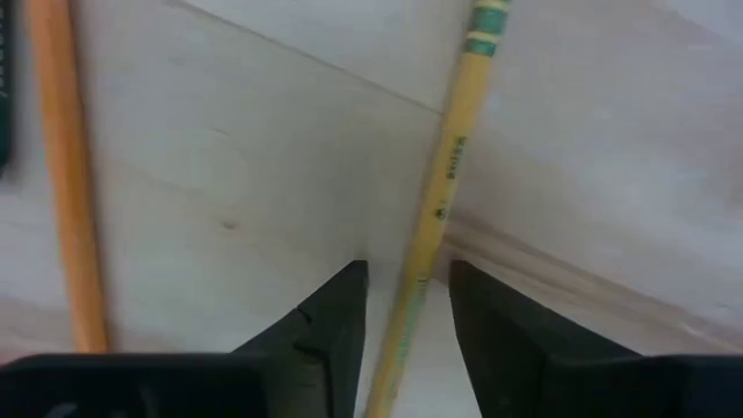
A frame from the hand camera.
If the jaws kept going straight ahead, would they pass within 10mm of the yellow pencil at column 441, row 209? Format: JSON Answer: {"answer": false}
